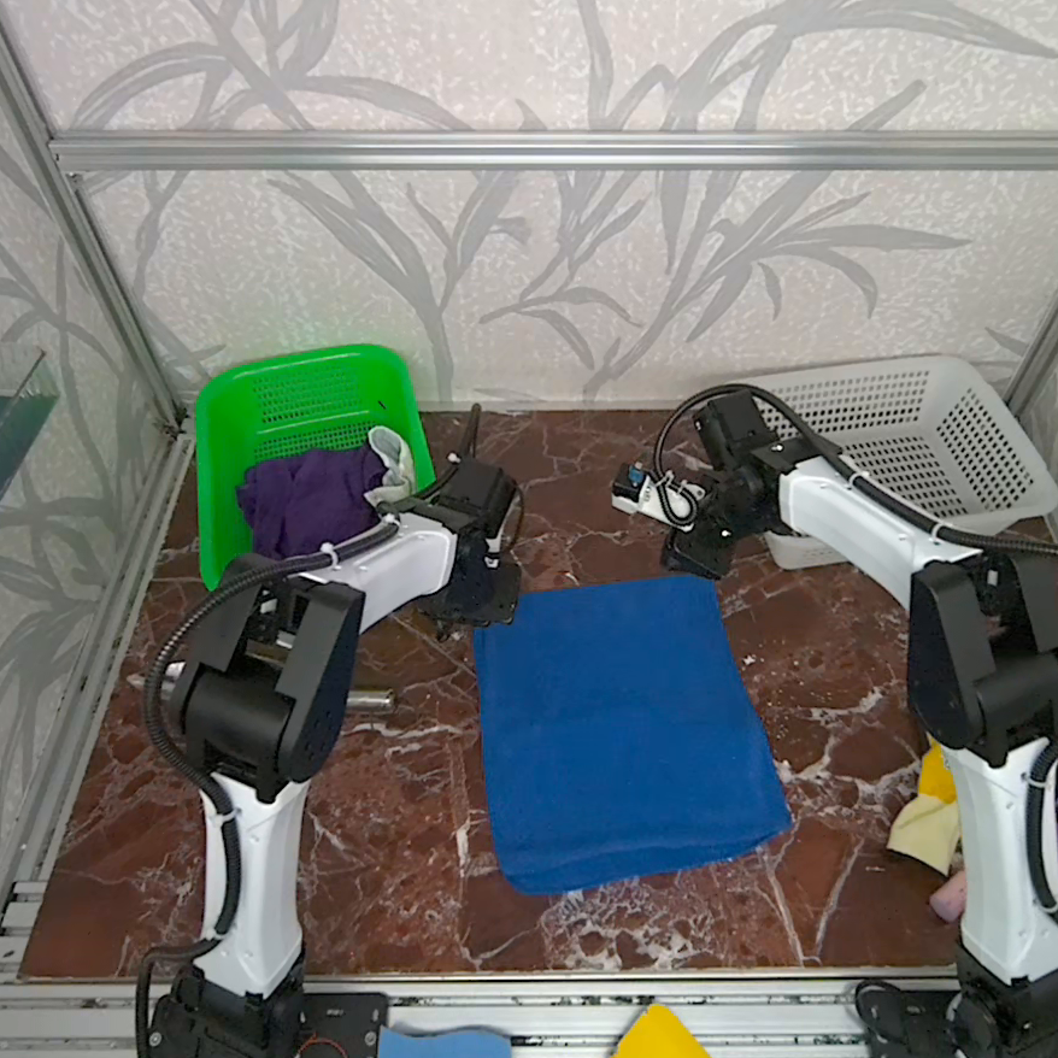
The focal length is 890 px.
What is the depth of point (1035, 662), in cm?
59.0
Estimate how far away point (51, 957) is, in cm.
80.1
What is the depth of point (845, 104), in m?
0.95
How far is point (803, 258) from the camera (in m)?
1.11
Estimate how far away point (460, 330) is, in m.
1.19
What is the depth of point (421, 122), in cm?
96.6
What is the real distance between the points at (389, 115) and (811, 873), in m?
0.89
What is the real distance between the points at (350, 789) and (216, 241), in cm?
66.0
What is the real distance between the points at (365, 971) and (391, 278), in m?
0.77
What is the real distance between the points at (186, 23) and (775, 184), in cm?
64.8
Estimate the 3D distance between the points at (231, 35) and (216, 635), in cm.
64.9
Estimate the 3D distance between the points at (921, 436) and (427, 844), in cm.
82.1
